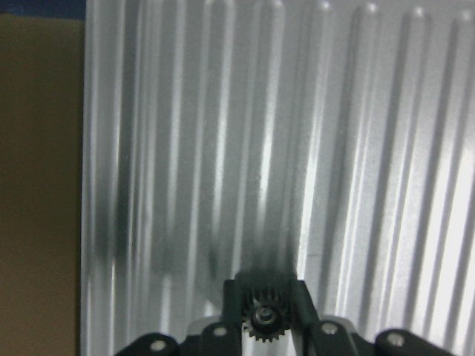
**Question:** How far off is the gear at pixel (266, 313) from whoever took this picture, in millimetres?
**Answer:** 146 mm

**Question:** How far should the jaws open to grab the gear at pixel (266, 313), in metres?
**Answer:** 0.017 m

